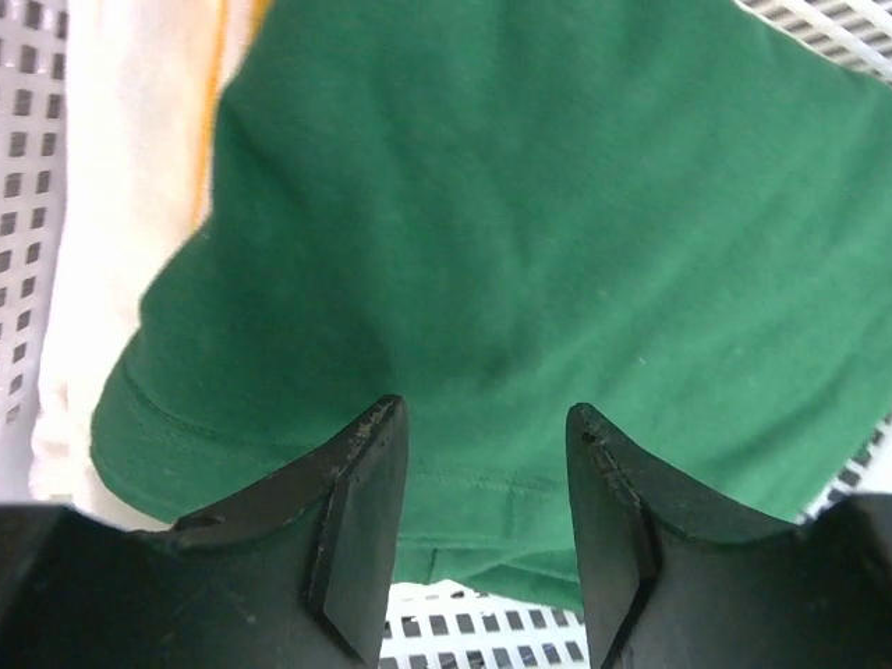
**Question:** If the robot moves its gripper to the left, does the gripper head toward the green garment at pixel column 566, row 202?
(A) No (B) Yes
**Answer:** A

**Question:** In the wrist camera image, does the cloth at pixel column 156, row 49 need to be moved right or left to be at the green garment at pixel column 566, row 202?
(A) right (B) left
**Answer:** A

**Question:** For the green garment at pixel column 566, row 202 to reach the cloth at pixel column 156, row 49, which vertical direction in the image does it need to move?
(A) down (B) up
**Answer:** B

